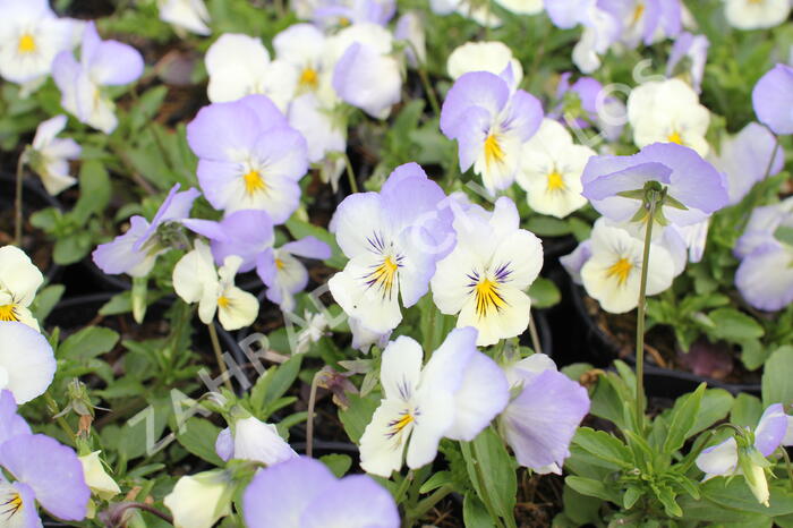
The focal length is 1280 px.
What's the distance to the two-tone pansy bloom seen at (390, 247) from the camera position?
=> 359 mm
Less than 900 mm between the lens and the green leaf seen at (683, 419)? (Y/N)
=> Y
Along the viewing direction, how far away is the thin green stem seen at (642, 317)?
=> 376 mm
distance the green leaf seen at (683, 419) and the two-tone pansy bloom seen at (390, 247)
=> 109 mm
For this image, determine the depth of the black plastic pot seen at (651, 372).
=> 481 mm
how far away is the point at (495, 256) from the camera in this shot
=> 362 mm
